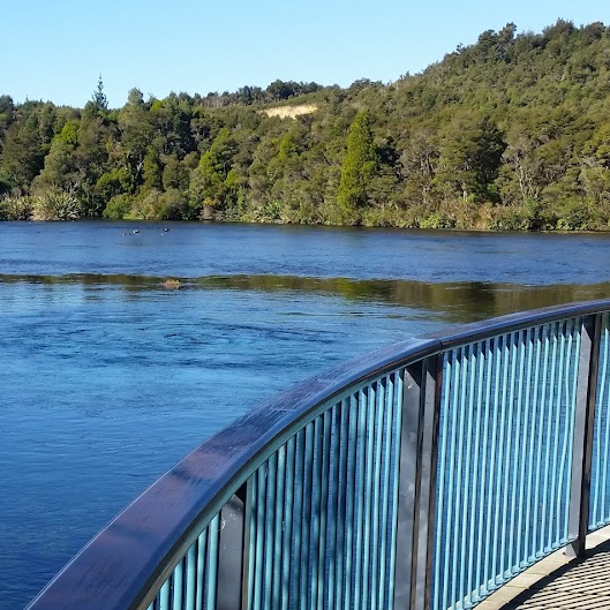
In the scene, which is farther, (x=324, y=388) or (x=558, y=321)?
(x=558, y=321)

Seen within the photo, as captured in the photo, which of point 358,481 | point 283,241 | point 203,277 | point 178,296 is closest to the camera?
point 358,481

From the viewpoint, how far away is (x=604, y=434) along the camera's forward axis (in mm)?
5322

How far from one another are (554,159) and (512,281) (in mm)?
48467

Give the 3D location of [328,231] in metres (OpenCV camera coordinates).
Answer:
(1.39, -4.47, 72.07)

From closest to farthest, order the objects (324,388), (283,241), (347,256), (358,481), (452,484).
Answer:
(324,388) < (358,481) < (452,484) < (347,256) < (283,241)

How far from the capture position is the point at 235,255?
4571 centimetres

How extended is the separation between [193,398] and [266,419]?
1218 centimetres

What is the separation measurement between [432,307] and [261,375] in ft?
34.4

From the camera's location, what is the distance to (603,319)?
4.84 metres

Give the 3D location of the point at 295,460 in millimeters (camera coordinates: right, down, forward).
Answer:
(-20, 334, 2525)

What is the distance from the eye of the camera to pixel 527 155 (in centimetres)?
8128

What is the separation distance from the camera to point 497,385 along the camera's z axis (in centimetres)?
415

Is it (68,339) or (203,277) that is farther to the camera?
(203,277)

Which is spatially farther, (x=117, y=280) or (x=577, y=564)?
(x=117, y=280)

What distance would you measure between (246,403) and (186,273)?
21.6 metres

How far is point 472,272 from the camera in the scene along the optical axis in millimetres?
36698

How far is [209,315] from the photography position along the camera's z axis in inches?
933

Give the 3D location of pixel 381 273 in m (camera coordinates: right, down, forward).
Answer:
(2.32, -0.94, 36.26)

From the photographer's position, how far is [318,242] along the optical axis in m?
56.7

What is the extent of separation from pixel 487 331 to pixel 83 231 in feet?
220

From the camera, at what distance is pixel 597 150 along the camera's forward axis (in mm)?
76404

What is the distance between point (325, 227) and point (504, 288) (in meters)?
48.6
